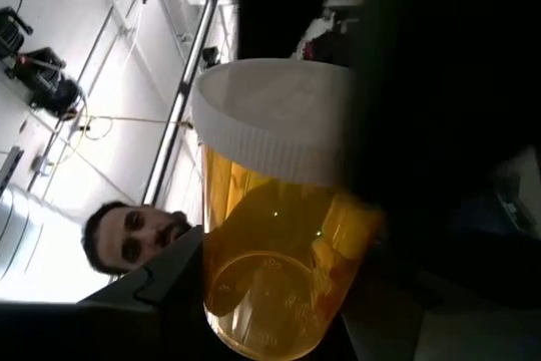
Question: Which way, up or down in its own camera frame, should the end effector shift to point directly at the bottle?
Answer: Up

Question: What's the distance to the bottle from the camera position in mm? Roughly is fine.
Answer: About 72 millimetres

